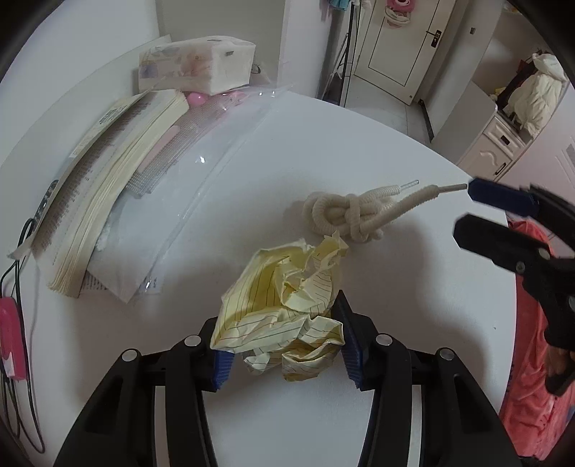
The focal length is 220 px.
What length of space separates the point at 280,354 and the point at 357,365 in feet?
0.10

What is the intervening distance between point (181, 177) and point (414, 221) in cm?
21.5

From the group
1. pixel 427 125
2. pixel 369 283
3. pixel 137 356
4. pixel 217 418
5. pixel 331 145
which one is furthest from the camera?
pixel 427 125

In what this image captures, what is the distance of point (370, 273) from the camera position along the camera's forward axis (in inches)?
6.06

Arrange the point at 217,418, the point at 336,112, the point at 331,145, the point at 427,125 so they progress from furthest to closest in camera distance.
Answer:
the point at 427,125 > the point at 336,112 > the point at 331,145 > the point at 217,418

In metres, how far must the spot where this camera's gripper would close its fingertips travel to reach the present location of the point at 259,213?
0.07

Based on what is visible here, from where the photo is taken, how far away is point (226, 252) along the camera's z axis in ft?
0.49

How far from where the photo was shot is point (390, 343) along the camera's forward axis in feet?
0.23

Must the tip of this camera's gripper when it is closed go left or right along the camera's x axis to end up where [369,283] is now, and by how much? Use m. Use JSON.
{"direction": "right", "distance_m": 0.061}

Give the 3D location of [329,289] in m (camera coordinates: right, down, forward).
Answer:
(0.019, 0.018, 0.093)

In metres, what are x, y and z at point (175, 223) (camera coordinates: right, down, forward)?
(-0.086, -0.018, 0.155)

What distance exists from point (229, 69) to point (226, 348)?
0.26 metres

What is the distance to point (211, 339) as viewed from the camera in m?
0.07

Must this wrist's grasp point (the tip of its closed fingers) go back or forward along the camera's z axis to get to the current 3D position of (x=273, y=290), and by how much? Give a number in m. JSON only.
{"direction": "back", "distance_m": 0.047}

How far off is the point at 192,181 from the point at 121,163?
68mm

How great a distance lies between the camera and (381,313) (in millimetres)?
142

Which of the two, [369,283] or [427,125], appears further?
[427,125]

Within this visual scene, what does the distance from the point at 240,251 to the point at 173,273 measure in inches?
2.00

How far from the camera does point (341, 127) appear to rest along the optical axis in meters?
0.23

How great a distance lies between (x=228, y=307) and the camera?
0.260 feet

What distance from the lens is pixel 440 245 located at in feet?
0.56

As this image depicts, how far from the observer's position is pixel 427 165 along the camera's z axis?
21.9cm

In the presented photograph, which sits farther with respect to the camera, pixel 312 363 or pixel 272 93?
pixel 272 93

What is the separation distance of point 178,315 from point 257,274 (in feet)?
0.27

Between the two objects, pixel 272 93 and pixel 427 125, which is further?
pixel 427 125

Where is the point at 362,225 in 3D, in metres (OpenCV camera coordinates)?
(0.051, -0.014, 0.142)

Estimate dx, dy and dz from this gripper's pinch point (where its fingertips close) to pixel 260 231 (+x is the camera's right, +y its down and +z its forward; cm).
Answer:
(-1.8, -4.5, 2.9)
